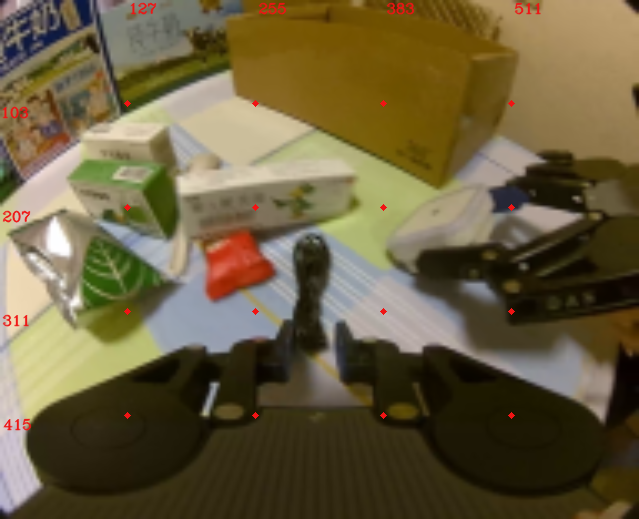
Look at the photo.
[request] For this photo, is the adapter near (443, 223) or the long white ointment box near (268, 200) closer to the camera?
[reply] Comparing the adapter near (443, 223) with the long white ointment box near (268, 200), the nearer to the camera is the adapter.
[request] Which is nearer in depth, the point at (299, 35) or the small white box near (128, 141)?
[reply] Between the small white box near (128, 141) and the point at (299, 35), the nearer to the camera turns out to be the small white box near (128, 141).
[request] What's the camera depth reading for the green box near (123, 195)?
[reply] In camera coordinates, the green box near (123, 195) has a depth of 19.0 centimeters.
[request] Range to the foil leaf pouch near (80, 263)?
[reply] The distance from the camera to the foil leaf pouch near (80, 263) is 15.3 centimeters.
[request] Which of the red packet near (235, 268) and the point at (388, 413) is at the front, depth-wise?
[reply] When the red packet near (235, 268) and the point at (388, 413) are compared by distance to the camera, the closer is the point at (388, 413).
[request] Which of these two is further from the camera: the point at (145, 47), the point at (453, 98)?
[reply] Comparing how far the point at (145, 47) and the point at (453, 98) are from the camera, the farther is the point at (145, 47).
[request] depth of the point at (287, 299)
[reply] The point at (287, 299) has a depth from the camera of 19.0 centimeters.
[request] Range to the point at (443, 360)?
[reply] The point at (443, 360) appears at a camera distance of 8.4 centimeters.
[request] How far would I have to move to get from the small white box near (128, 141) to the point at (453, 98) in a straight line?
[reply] A string stretched from the small white box near (128, 141) to the point at (453, 98) would measure 26.3 centimeters.
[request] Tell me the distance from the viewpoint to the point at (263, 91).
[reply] Looking through the camera, the point at (263, 91) is about 34.9 centimeters away.
